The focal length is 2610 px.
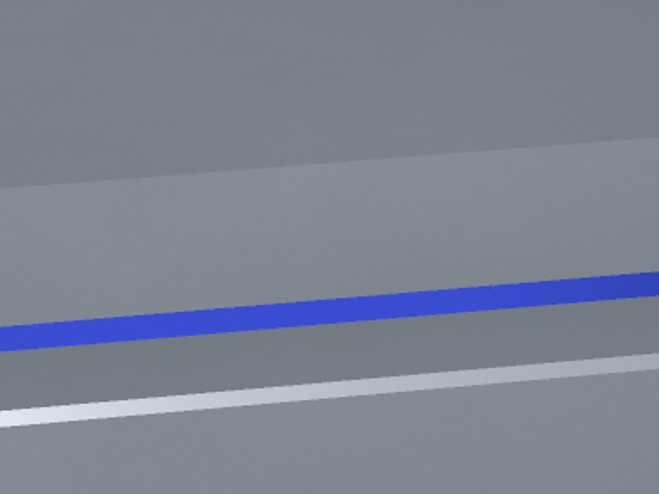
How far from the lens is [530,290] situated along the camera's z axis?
1.388ft

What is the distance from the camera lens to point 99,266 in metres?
0.233

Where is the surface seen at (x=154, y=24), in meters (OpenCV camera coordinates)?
(-0.017, -0.022, 0.258)

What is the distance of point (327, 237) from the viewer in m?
0.233

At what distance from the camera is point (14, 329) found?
419 millimetres

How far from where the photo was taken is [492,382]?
0.749 feet

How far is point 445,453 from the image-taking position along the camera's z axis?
0.231 metres

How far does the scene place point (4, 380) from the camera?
23.0cm

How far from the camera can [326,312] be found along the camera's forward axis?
42.0cm

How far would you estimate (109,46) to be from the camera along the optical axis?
25.3 cm

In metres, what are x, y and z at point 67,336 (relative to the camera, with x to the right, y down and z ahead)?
(-0.042, 0.014, 0.417)

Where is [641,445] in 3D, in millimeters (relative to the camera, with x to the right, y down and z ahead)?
(28, 18, 233)
